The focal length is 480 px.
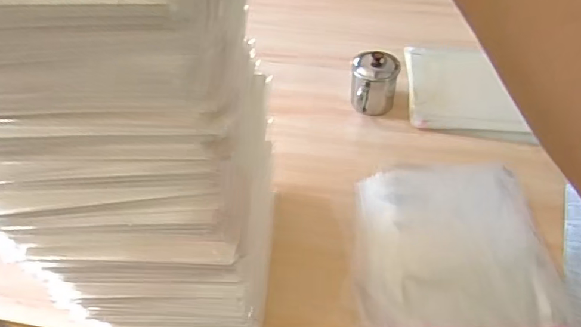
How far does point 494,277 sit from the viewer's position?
0.671 meters

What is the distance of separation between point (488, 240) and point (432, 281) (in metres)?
0.107

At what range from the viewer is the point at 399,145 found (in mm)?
869

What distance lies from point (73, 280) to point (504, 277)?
1.846 feet

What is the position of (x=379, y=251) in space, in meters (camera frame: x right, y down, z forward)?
(0.138, 0.136, 0.728)

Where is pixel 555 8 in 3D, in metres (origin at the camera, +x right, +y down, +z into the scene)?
(0.102, -0.060, 0.182)

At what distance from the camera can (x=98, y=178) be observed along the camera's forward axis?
0.391m

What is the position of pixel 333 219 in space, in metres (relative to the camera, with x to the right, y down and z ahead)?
(0.070, 0.091, 0.765)

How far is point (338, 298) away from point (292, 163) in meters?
0.268

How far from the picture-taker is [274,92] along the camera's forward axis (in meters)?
1.091

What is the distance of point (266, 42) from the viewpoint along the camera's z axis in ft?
3.662

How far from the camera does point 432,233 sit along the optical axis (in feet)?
2.407

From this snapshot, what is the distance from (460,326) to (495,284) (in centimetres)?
8.3

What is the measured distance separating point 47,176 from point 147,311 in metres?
0.240

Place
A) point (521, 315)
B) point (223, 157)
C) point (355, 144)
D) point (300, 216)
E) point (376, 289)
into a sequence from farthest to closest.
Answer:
point (355, 144), point (300, 216), point (376, 289), point (521, 315), point (223, 157)

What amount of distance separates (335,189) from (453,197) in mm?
193

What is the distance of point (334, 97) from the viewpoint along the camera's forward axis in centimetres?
103.9

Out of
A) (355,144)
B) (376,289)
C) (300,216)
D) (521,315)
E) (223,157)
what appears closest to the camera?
(223,157)

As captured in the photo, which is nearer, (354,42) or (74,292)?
(74,292)

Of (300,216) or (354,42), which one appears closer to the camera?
(300,216)

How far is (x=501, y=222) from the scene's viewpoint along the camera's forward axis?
700 mm

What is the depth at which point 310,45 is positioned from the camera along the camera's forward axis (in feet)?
3.545

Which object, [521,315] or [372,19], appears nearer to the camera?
[521,315]
